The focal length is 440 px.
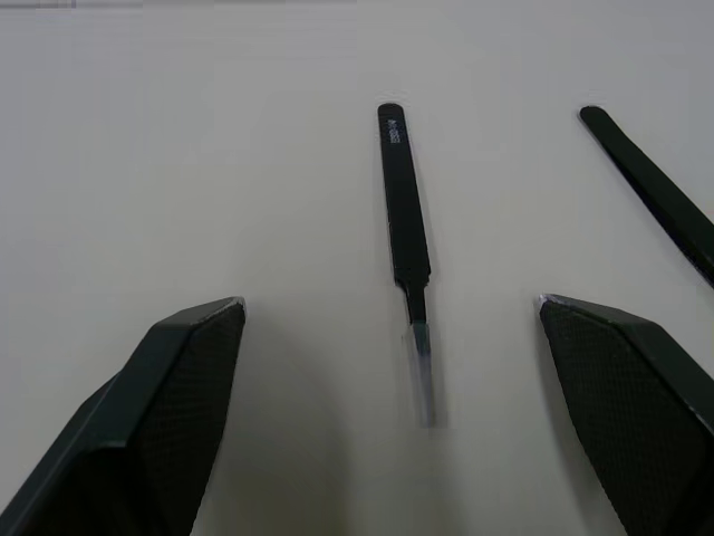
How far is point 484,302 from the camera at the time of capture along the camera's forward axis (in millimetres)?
104

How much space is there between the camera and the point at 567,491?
0.268 feet

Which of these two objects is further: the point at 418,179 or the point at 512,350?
the point at 418,179

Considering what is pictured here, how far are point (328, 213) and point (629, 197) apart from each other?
0.089 metres

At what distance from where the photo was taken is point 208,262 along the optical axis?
0.111m

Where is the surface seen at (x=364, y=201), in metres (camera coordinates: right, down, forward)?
(0.002, -0.018, 0.124)

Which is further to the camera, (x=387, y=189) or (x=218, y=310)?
(x=387, y=189)

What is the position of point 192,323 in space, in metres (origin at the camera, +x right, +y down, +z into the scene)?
(-0.027, 0.009, 0.073)

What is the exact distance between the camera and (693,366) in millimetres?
63

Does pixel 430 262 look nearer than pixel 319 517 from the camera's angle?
No

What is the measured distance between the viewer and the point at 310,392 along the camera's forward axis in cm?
9.2

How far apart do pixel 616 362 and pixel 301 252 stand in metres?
0.073

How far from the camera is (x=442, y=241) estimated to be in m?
0.115

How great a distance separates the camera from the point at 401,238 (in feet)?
0.359

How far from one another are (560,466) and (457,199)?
71 mm

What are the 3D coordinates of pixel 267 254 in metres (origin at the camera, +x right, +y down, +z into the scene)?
(-0.023, -0.003, 0.113)

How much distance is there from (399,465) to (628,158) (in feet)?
0.375

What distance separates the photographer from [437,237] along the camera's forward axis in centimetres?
11.6

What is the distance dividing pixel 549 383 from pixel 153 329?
7.9cm

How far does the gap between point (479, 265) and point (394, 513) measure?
0.196 feet

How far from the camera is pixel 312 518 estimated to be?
0.259ft
